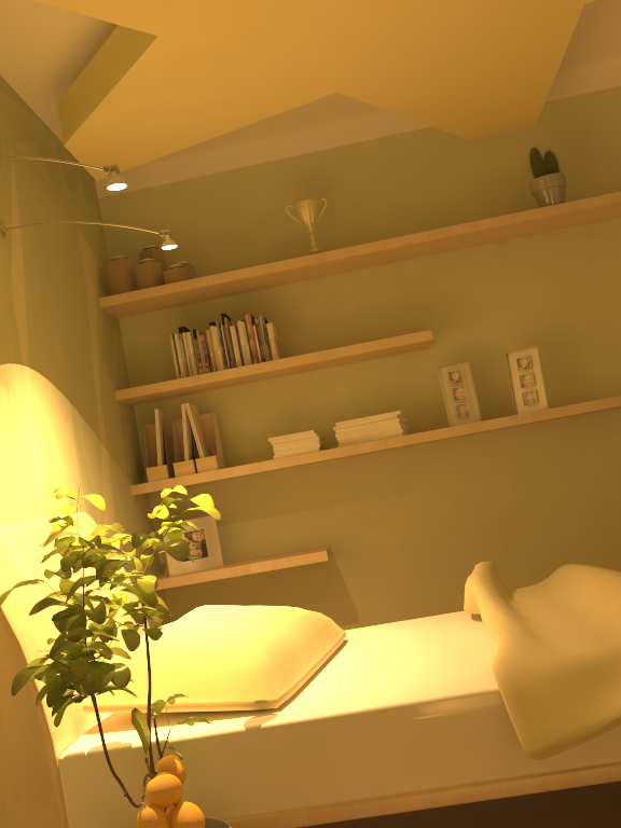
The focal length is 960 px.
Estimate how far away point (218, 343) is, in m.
4.078
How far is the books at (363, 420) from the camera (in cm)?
401.5
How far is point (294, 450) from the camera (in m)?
4.036
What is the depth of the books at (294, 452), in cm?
404.3
